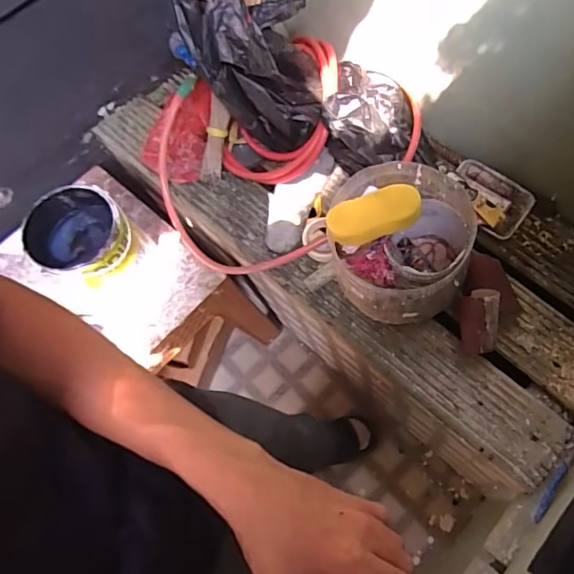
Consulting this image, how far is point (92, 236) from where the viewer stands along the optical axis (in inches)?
43.62

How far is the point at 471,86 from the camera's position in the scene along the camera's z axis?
0.89 metres

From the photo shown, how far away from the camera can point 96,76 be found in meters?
1.20

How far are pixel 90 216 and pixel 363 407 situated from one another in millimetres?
832

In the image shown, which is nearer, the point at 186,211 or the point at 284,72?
the point at 284,72

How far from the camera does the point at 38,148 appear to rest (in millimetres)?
1229

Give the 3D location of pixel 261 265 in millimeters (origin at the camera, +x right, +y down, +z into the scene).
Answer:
(-38, -41, 1040)

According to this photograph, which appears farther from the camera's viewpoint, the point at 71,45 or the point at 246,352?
the point at 246,352

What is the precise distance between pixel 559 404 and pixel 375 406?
2.047 ft

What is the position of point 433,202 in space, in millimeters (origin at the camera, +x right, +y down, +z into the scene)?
(265, -148, 855)

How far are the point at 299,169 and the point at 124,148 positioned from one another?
1.384 ft

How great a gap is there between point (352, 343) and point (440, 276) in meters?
0.26

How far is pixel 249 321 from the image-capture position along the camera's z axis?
136.9 centimetres

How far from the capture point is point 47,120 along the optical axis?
3.949 feet

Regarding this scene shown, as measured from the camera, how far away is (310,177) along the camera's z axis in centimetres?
105.0

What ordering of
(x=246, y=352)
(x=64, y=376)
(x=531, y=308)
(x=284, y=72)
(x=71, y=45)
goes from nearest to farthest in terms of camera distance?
(x=64, y=376) < (x=531, y=308) < (x=284, y=72) < (x=71, y=45) < (x=246, y=352)

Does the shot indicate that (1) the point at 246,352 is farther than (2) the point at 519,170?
Yes

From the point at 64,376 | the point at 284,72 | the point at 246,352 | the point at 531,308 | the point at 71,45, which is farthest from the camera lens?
the point at 246,352

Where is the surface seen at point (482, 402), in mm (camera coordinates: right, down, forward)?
(361, 213, 855)

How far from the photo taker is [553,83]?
0.76 meters

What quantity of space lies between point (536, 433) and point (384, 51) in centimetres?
80.0

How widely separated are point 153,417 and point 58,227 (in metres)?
0.83

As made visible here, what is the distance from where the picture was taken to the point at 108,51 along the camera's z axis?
1.17m
